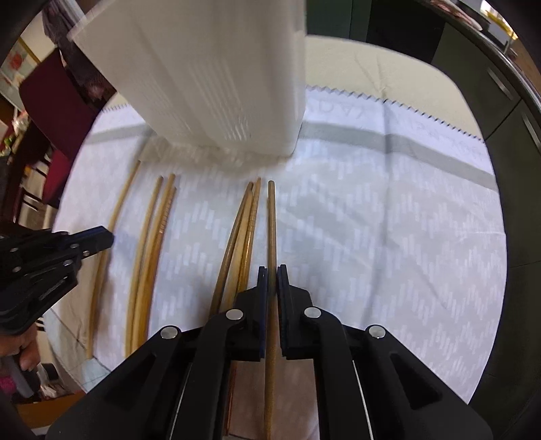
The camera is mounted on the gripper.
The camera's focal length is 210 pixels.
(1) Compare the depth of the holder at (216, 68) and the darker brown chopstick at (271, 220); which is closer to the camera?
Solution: It looks like the holder is nearer.
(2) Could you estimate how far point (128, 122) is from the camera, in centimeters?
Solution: It's roughly 21.0 cm from the lens.
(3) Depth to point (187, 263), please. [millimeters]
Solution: Estimated at 146 mm.
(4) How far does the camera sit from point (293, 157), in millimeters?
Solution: 157 mm from the camera.
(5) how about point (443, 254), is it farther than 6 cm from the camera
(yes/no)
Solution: yes
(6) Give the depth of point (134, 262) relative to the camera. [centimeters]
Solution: About 15.3 cm from the camera.
